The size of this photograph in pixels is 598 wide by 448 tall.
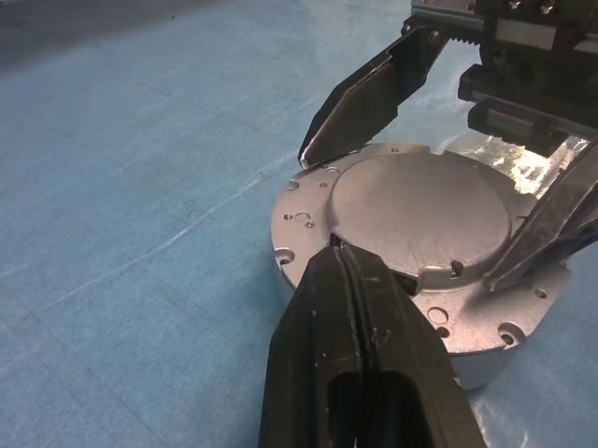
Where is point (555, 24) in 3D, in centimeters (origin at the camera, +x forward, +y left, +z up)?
(10.9, -7.7, 6.0)

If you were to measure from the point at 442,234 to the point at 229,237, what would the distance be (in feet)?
0.30

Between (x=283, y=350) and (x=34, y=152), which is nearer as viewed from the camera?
(x=283, y=350)

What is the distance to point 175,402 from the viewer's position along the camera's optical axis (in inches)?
4.48

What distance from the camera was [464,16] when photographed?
130 millimetres

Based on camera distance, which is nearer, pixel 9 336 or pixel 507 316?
pixel 507 316

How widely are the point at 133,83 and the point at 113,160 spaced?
10.0cm

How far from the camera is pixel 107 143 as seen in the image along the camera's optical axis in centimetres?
21.6

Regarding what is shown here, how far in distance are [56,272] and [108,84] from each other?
180mm

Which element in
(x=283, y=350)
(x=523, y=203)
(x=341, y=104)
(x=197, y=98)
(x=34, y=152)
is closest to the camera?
(x=283, y=350)

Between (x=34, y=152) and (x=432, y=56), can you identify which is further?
(x=34, y=152)

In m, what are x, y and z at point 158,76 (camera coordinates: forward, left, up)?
(0.280, 0.109, 0.115)

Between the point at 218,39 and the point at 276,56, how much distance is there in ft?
0.23

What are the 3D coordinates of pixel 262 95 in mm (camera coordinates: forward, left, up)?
(256, 27, 91)

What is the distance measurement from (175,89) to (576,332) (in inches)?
10.63

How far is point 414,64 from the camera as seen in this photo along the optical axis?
0.15 meters

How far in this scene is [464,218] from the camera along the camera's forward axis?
0.365 ft

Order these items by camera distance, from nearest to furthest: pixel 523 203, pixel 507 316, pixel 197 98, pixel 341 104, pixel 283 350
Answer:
1. pixel 283 350
2. pixel 507 316
3. pixel 523 203
4. pixel 341 104
5. pixel 197 98

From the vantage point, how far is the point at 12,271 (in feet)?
0.49

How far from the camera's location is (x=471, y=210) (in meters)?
0.11

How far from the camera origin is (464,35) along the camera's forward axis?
5.29 inches

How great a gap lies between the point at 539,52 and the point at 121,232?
0.18 metres

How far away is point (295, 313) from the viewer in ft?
0.23
